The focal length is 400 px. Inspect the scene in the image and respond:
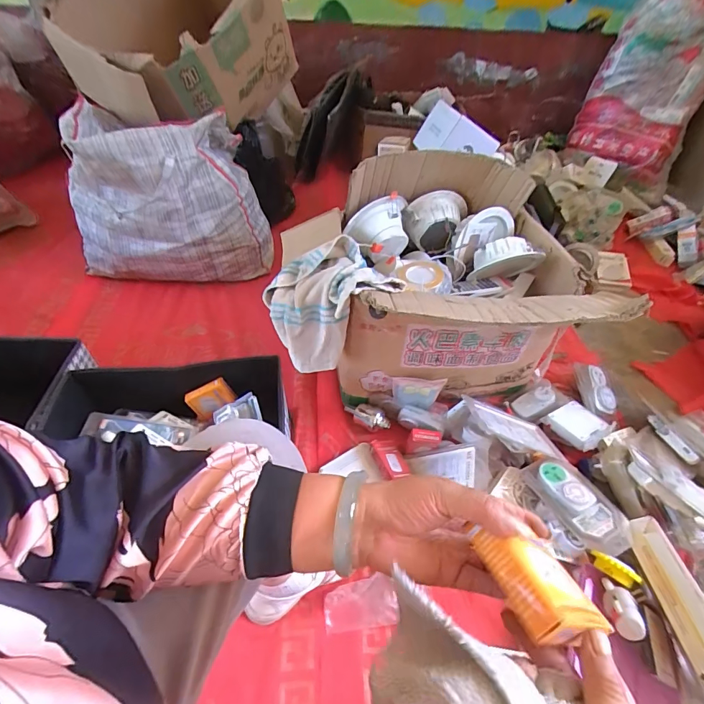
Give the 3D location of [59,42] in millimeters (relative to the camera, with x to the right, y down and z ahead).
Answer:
(-885, -935, 1223)

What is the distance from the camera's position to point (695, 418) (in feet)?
3.096

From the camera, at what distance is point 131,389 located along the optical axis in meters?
0.819

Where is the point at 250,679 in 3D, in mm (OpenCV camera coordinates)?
(-159, 513, 634)

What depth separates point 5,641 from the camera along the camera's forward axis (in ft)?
0.615

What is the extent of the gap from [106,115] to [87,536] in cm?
146.7

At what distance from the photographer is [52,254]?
53.29 inches

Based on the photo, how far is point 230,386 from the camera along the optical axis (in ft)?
2.799

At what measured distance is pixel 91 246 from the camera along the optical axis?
4.069 ft

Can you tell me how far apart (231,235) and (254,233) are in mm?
102

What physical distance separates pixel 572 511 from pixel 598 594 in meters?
0.130

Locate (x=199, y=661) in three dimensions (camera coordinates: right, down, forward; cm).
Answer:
(-13.0, 26.4, 34.4)

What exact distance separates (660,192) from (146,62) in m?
1.986

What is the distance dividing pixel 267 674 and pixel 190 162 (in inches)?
42.94

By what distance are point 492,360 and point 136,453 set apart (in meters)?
0.719

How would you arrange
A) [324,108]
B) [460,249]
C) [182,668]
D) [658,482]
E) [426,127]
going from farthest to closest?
[324,108] > [426,127] > [460,249] > [658,482] > [182,668]

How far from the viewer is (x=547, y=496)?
0.774 m

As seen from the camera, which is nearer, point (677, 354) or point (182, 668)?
point (182, 668)

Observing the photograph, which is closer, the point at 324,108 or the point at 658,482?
the point at 658,482

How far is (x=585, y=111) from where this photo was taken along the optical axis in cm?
161.3

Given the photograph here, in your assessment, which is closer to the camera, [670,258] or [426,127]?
[426,127]

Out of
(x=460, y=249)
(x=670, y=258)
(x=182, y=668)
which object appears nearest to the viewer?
(x=182, y=668)

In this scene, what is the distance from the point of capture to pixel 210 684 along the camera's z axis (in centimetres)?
62.6
